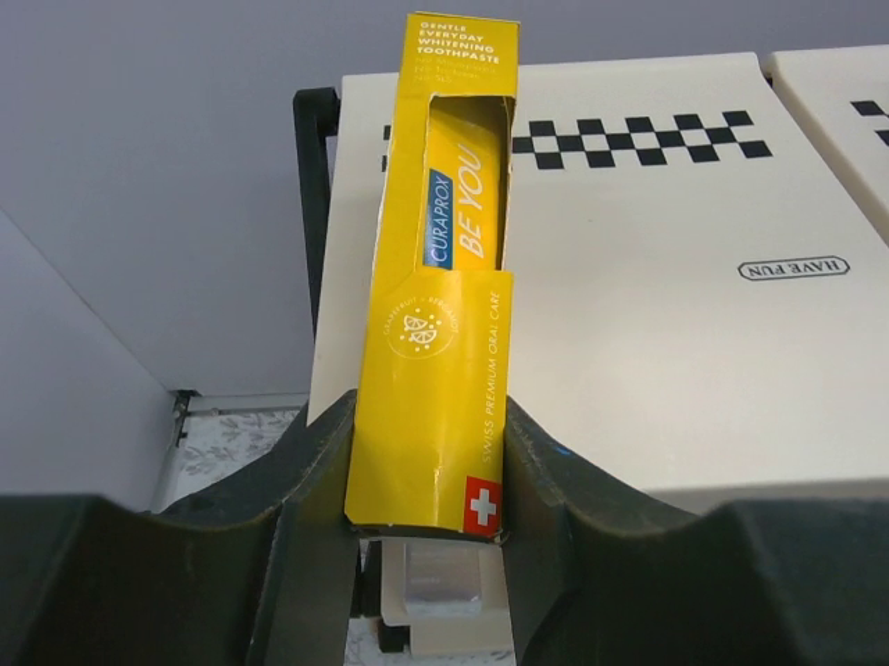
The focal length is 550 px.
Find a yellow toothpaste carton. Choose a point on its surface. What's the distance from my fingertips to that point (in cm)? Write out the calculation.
Where the fingertips would meet: at (428, 403), depth ~ 14.9 cm
Yellow toothpaste carton: at (431, 412), depth ~ 11.7 cm
Ahead = object depth - fingertip depth = 11.7 - 14.9 = -3.2 cm
Right of the fingertips ~ 0.1 cm
Down from the fingertips ~ -0.2 cm
Distance = sqrt(ahead**2 + right**2 + down**2) = sqrt((-3.2)**2 + 0.1**2 + (-0.2)**2) = 3.2 cm
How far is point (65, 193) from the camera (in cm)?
43.9
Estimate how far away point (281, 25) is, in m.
0.348
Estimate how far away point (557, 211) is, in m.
0.237
